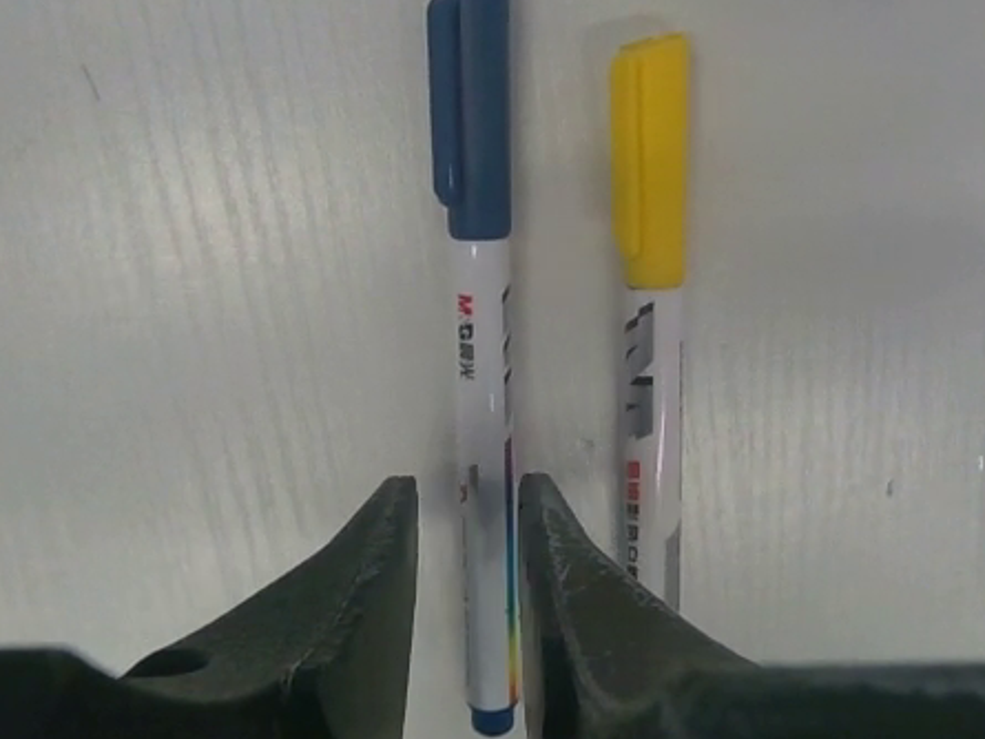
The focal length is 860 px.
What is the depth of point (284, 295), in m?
0.155
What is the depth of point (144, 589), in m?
0.170
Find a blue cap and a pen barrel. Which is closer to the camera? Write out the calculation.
Blue cap: pixel (468, 18), depth ≈ 13.4 cm
Pen barrel: pixel (649, 507), depth ≈ 15.9 cm
Compare the depths: 13.4 < 15.9
Closer: blue cap
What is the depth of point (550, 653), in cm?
7.9
